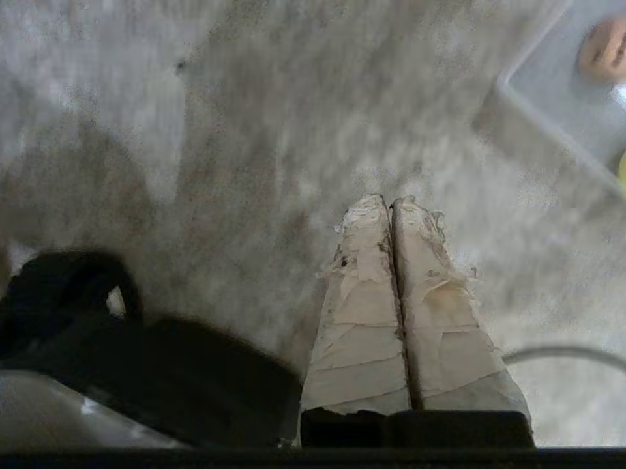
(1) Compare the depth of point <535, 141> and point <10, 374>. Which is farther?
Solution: point <535, 141>
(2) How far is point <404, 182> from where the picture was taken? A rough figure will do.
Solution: 0.44 m
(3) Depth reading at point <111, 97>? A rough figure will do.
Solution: 0.46 m
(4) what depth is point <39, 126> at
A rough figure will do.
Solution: 0.48 m
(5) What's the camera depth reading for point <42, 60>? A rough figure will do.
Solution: 0.46 m
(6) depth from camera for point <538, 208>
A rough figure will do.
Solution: 0.43 m
